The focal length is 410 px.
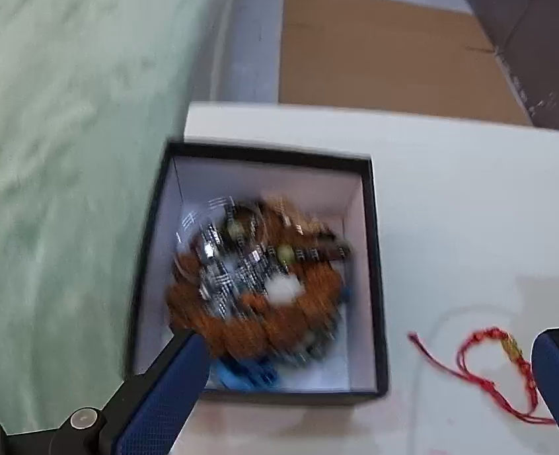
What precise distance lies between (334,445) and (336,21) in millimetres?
1137

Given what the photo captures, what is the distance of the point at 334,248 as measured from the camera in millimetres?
200

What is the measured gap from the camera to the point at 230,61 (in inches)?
37.40

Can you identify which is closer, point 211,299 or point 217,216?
point 211,299

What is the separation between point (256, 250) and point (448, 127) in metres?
0.192

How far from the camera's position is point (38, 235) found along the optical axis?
0.228m

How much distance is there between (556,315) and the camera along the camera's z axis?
8.60 inches

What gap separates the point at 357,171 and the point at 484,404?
148 millimetres

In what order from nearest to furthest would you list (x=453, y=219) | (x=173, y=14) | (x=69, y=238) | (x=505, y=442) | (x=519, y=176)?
(x=505, y=442) → (x=69, y=238) → (x=453, y=219) → (x=519, y=176) → (x=173, y=14)

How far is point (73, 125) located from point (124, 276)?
12.8 cm

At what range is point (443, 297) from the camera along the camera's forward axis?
224 mm

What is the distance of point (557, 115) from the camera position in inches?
32.25

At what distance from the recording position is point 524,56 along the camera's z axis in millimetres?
930

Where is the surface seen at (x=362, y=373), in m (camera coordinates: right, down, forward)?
(0.035, 0.067, 0.174)

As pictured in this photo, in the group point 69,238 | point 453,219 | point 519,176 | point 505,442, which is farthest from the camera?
point 519,176

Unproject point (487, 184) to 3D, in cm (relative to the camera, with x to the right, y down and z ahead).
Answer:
(15.0, -3.1, 26.6)

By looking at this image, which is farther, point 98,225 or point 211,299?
point 98,225

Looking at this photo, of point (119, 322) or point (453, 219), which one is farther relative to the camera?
point (453, 219)

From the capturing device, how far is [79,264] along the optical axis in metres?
0.223

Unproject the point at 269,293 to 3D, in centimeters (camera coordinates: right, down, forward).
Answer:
(-0.5, 3.0, 18.6)

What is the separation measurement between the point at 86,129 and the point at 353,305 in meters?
0.221

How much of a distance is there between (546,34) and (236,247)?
1.078 m

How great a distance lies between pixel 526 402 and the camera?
0.628 feet
